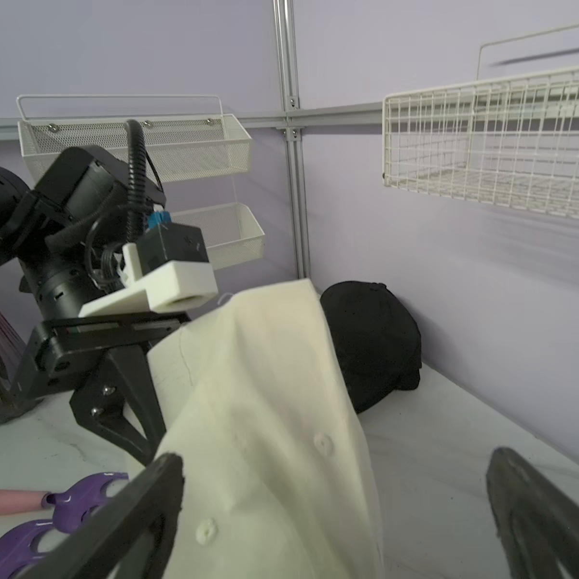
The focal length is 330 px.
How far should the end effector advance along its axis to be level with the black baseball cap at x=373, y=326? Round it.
34cm

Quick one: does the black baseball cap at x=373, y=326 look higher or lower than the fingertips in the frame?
Higher

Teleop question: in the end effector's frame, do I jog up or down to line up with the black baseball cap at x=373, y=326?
Down

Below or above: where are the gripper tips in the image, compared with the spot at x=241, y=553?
Above

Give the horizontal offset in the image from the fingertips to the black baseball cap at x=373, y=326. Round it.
Right: 5cm

